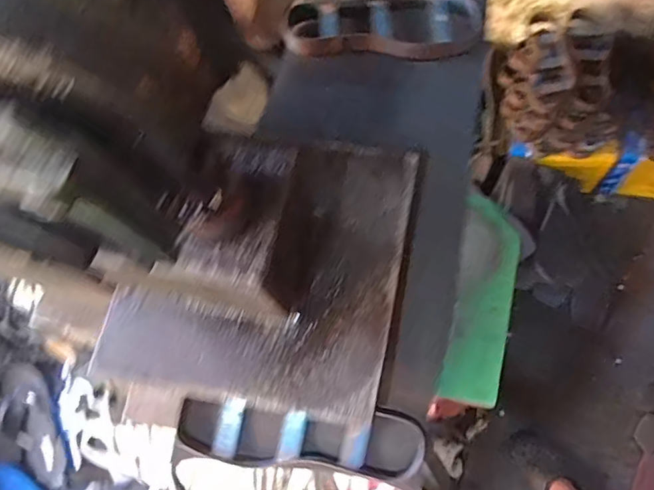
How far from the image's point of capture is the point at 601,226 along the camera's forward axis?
1.292 metres

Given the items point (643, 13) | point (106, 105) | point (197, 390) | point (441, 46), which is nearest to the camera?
point (106, 105)

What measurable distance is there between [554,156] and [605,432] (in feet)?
2.233

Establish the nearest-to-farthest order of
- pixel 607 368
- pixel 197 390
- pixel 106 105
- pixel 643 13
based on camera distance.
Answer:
1. pixel 106 105
2. pixel 197 390
3. pixel 643 13
4. pixel 607 368

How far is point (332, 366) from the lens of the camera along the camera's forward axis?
511 mm

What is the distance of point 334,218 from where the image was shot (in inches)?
21.92

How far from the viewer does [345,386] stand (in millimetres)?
503

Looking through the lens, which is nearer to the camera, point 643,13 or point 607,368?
point 643,13

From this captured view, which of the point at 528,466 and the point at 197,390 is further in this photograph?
the point at 528,466

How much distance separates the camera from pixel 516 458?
1153 mm

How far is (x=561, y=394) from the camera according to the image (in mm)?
1215

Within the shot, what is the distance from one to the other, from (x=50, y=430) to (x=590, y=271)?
134.6cm

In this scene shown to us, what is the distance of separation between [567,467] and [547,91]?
2.803ft

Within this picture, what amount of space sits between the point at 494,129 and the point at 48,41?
1201mm

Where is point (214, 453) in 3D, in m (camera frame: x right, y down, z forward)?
(-0.123, 0.230, 0.557)

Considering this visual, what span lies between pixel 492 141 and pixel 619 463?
834 millimetres

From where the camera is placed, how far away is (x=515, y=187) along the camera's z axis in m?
1.263

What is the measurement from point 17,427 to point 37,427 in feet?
0.132

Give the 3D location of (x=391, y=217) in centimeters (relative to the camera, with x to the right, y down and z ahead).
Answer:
(7.0, -2.9, 55.0)

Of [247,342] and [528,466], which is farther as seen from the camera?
[528,466]

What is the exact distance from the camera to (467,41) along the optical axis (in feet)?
2.311

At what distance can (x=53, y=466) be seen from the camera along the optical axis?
1133mm

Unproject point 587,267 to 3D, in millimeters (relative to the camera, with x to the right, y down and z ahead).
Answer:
(684, 60, 1283)
